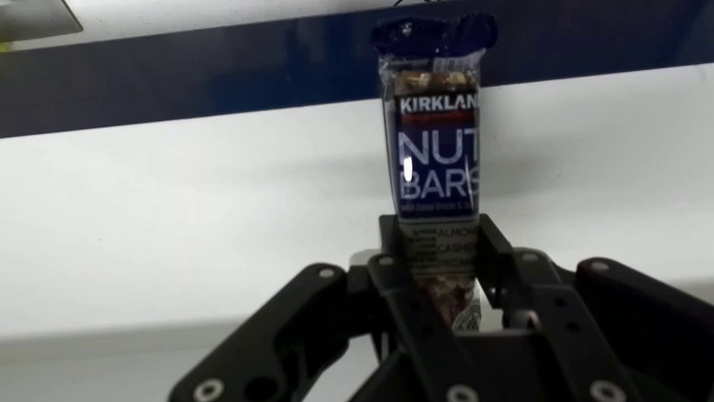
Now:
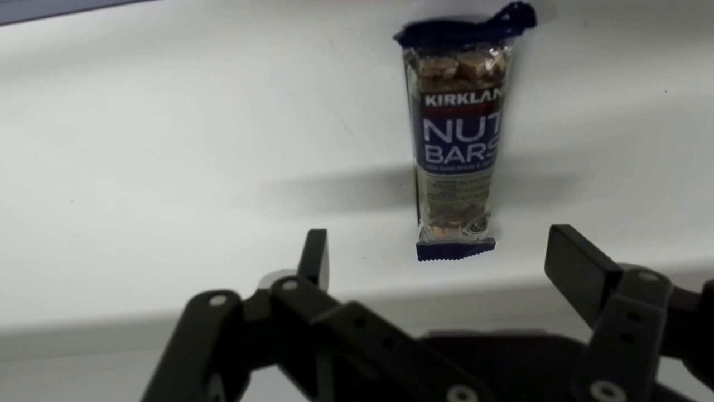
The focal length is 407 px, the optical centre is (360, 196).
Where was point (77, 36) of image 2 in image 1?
[129, 137]
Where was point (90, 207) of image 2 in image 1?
[115, 244]
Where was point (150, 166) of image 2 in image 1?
[169, 217]
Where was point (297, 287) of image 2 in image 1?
on the gripper
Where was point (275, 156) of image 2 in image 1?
[269, 212]
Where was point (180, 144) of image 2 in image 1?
[195, 203]
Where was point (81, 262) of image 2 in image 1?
[98, 284]
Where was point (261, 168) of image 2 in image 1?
[257, 219]
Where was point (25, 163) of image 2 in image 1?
[69, 214]
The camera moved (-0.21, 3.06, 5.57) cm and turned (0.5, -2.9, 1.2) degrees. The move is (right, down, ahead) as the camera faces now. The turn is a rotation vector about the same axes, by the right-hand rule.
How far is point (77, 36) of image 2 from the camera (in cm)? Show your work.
In image 1: (129, 137)
Lens distortion: small
Without the rotation = (129, 137) rotated by (-0.5, 2.9, -1.2) degrees = (155, 147)
Parallax in y = 147 - 36 = 111 px
Pixels from centre = 147 - 196 = -49 px
Depth = (focal length * move down - pixels from centre * move ahead) / parallax = (407 * 3.06 - (-49) * 5.57) / 111 = (1245.42 - (-272.93)) / 111 = 1518.35 / 111 = 13.7 cm
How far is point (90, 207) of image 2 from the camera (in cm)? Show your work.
In image 1: (115, 244)
Lens distortion: small
Without the rotation = (115, 244) rotated by (-0.5, 2.9, -1.2) degrees = (143, 251)
Parallax in x = 143 - 90 = 53 px
Pixels from centre = 143 - 360 = -217 px
Depth = (focal length * move right - pixels from centre * move ahead) / parallax = (407 * (-0.21) - (-217) * 5.57) / 53 = (-85.47 - (-1208.69)) / 53 = 1123.22 / 53 = 21.2 cm
